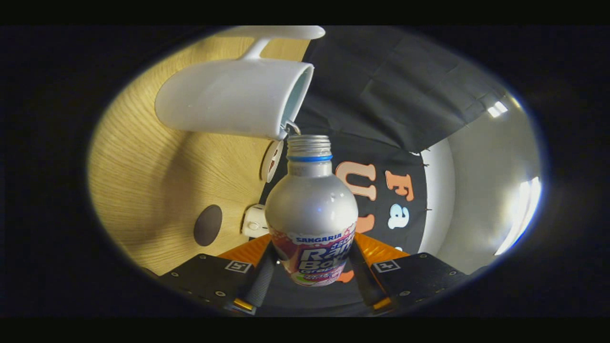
Prompt: Can you tell how far the point at x=365, y=226 is from the camera?
Response: Around 78.6 centimetres.

Prompt: Guess how far the point at x=347, y=200 is from the lens.
Response: Around 9.5 centimetres.

Prompt: Find the distance between the round coaster near x=207, y=225 and the camera.
Response: Around 22.0 centimetres.

Prompt: Say whether the bottle near x=310, y=209 is located less than 4.3 centimetres from the camera that shot this. Yes or no?
Response: No.

